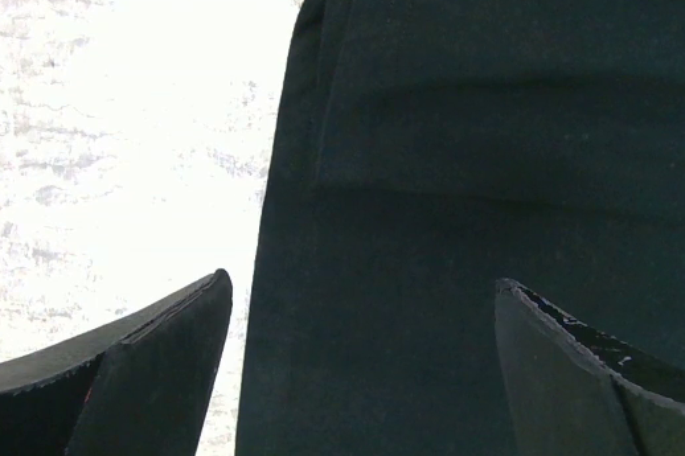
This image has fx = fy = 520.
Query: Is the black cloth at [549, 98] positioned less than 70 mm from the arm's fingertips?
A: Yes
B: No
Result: B
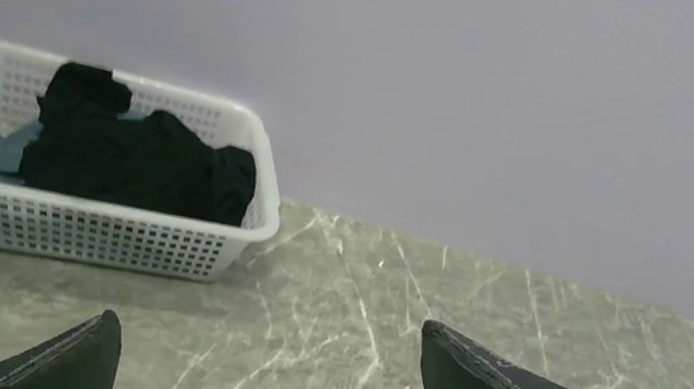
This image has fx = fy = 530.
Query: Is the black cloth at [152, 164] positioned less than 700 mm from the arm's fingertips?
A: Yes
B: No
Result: A
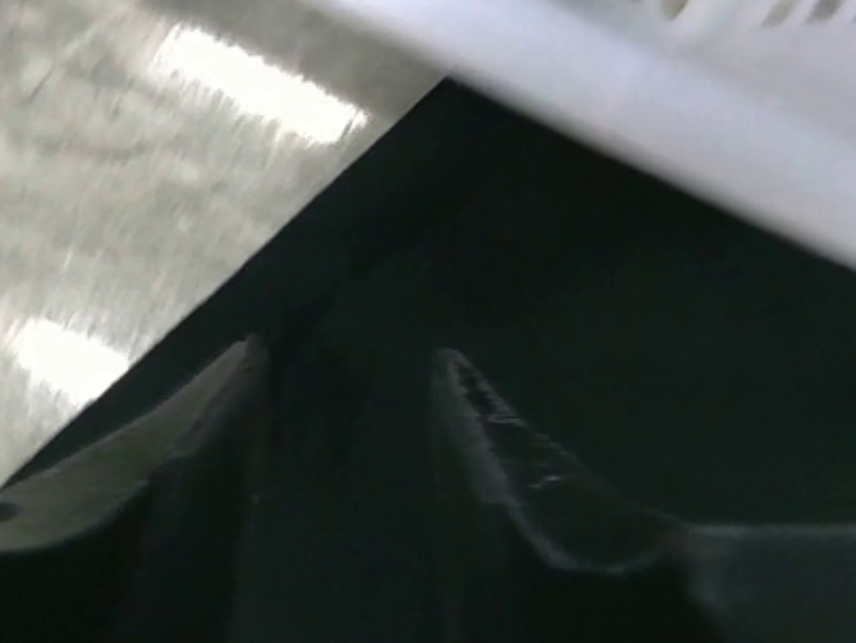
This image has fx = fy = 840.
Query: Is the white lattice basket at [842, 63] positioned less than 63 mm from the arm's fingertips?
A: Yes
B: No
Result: B
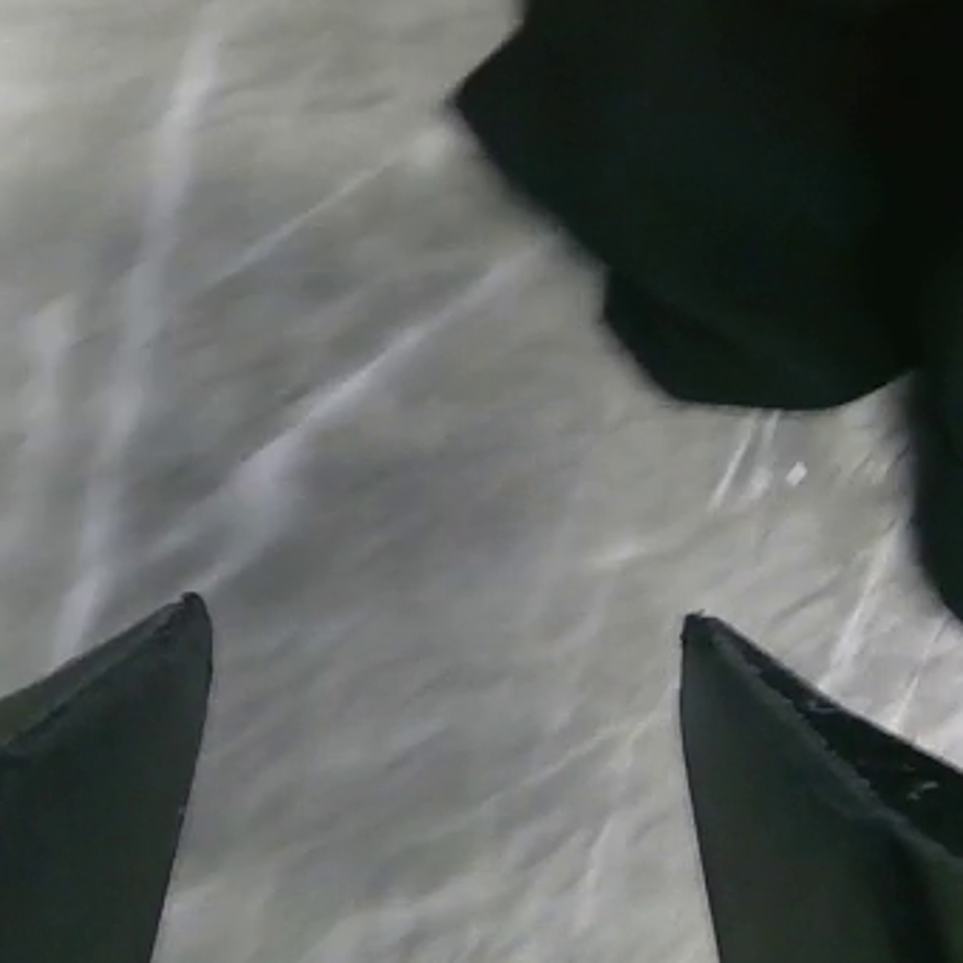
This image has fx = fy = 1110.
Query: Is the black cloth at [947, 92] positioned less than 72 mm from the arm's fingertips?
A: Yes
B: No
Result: B
